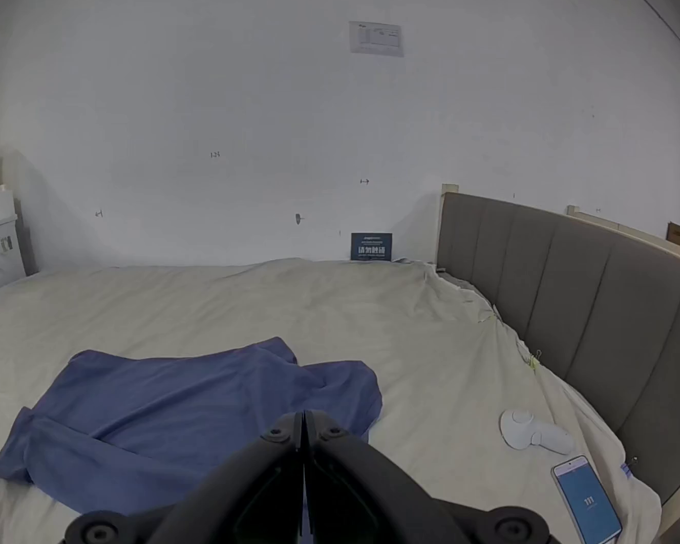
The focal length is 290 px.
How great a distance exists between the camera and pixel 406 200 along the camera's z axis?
1215 millimetres

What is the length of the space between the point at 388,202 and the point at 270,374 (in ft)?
3.118

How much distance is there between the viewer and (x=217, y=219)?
3.789ft

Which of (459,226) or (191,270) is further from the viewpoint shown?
(191,270)

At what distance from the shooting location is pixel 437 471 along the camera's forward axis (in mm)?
318

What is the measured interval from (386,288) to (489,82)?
1.099m

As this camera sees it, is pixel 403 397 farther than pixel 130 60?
No

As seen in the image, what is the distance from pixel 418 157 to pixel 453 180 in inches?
7.66

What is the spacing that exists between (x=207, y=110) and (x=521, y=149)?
1.431m

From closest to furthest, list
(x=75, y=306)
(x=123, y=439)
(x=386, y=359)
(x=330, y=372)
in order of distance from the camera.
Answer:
(x=123, y=439) < (x=330, y=372) < (x=386, y=359) < (x=75, y=306)

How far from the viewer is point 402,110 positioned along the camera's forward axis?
1.090 m

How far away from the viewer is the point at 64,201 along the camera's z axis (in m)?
1.013

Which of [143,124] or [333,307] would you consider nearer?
[333,307]

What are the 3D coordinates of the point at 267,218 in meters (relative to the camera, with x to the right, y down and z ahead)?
(-0.302, -0.227, 1.180)

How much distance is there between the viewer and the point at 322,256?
1.256 meters

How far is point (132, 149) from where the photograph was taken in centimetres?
100.5

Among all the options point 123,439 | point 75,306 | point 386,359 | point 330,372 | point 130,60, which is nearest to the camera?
point 123,439

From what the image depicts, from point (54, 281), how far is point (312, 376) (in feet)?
4.216

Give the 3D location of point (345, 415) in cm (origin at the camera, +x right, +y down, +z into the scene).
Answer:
(1.2, 21.1, 39.5)

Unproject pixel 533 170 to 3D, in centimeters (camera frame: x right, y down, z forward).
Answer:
(98.2, -51.5, 121.4)

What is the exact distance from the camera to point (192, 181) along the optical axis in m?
1.092

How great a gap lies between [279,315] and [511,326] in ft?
1.938

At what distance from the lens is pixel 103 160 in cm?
99.3
